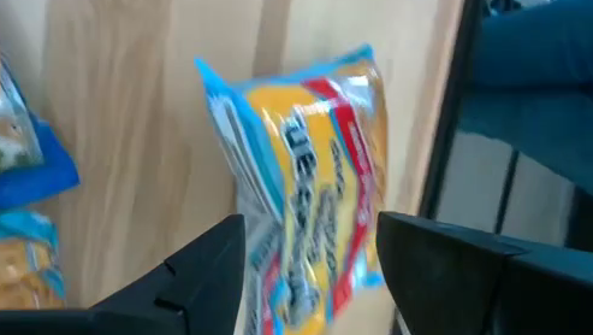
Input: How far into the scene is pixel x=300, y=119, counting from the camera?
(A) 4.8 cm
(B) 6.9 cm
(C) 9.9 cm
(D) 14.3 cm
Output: (D) 14.3 cm
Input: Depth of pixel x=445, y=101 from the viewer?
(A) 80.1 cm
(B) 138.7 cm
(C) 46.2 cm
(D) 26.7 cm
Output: (D) 26.7 cm
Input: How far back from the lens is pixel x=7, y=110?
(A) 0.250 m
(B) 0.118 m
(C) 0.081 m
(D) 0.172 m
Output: (B) 0.118 m
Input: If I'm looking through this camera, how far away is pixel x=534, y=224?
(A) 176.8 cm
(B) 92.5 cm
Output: (A) 176.8 cm
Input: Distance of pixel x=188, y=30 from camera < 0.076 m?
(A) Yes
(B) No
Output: (B) No
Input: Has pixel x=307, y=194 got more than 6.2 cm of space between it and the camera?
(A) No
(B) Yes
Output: (B) Yes
